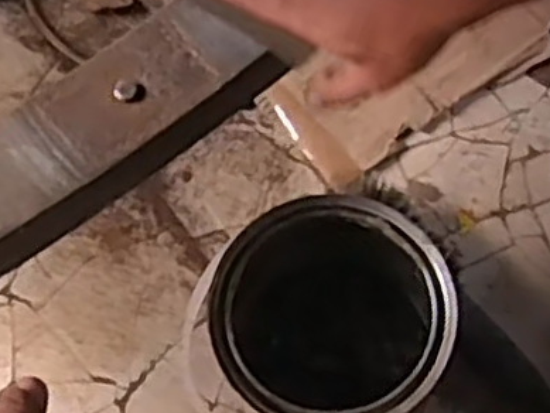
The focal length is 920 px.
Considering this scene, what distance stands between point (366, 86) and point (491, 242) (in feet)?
0.90

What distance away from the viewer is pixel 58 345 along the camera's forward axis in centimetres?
71.8

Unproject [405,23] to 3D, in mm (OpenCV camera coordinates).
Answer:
(65, -92, 458)

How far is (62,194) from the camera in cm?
48.0

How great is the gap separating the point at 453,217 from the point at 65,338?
32.3 cm

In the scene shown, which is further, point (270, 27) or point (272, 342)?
point (272, 342)

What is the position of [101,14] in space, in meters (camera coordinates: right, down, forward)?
(-0.155, -0.171, 0.819)

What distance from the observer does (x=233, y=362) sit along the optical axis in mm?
553

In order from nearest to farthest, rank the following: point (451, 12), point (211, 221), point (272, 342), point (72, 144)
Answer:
point (451, 12), point (72, 144), point (272, 342), point (211, 221)

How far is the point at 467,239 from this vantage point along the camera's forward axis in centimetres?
73.0

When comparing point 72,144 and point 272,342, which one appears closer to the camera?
point 72,144

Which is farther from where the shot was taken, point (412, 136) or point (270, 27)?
point (412, 136)

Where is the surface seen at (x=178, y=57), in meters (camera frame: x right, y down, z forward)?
(-0.054, -0.084, 0.516)

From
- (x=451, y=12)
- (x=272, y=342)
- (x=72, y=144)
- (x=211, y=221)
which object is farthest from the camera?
(x=211, y=221)

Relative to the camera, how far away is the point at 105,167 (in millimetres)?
489

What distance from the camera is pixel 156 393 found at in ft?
2.31

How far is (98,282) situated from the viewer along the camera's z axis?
2.419 feet

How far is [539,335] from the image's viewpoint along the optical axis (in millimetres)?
692

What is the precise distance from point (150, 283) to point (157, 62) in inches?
10.39

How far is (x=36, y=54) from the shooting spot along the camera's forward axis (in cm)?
81.4

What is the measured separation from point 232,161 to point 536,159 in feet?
0.83

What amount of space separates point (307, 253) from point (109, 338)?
0.557 feet

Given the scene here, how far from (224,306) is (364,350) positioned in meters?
0.16
